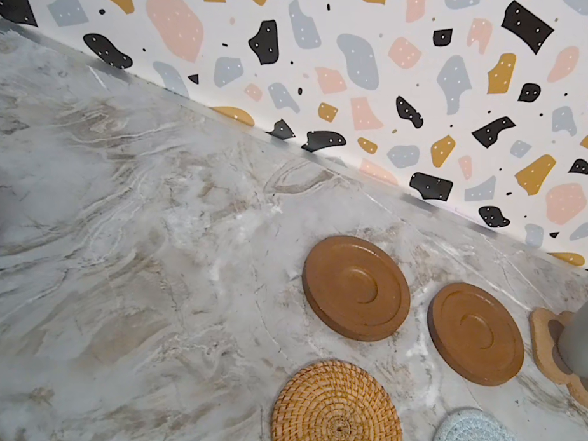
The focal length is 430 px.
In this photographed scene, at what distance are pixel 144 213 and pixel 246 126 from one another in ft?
0.61

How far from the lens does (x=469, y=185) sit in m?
0.55

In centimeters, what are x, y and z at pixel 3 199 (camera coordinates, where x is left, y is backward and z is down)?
(22.1, -37.2, -1.0)

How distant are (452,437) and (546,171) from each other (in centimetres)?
34.5

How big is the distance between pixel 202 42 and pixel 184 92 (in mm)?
62

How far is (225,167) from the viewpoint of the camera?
0.47 m

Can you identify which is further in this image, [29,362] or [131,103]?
[131,103]

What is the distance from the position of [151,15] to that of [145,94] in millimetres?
73

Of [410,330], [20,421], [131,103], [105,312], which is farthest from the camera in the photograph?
[131,103]

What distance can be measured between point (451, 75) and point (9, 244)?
0.43 metres

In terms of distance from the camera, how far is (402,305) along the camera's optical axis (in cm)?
39.9

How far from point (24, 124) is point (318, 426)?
35.3 centimetres

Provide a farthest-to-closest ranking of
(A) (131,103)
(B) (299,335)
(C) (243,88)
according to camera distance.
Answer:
(C) (243,88) → (A) (131,103) → (B) (299,335)

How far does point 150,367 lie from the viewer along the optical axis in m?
0.31

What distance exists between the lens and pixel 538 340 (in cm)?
42.7

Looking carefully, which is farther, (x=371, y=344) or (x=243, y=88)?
(x=243, y=88)

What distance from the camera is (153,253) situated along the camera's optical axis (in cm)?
37.6

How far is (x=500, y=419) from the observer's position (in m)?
0.36

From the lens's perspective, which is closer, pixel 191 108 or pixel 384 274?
pixel 384 274

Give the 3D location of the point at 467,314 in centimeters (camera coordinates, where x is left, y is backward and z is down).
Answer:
(-18.2, -41.9, 9.2)

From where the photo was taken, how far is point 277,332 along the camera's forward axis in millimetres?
357

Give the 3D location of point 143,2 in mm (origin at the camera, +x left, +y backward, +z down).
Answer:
(144, -495, -197)

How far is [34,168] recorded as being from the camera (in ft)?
1.31
